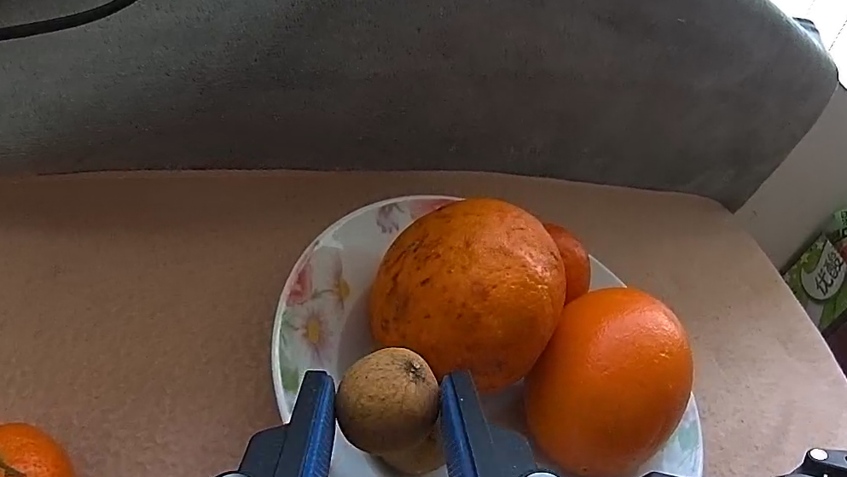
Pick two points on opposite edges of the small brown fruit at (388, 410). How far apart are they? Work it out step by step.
Real size ≈ 2.4 cm
Endpoints: (378, 351), (396, 451)
Apparent size = √((396 - 378)² + (451 - 351)²) = 102 px
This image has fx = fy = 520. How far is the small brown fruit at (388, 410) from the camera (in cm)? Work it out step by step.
Depth = focal length × real size / apparent size = 520 × 2.4 / 102 = 12.2 cm
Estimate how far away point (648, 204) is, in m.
0.351
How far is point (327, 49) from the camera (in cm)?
17.9
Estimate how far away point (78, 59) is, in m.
0.151
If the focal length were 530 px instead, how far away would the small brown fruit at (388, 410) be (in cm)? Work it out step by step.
Depth = focal length × real size / apparent size = 530 × 2.4 / 102 = 12.5 cm
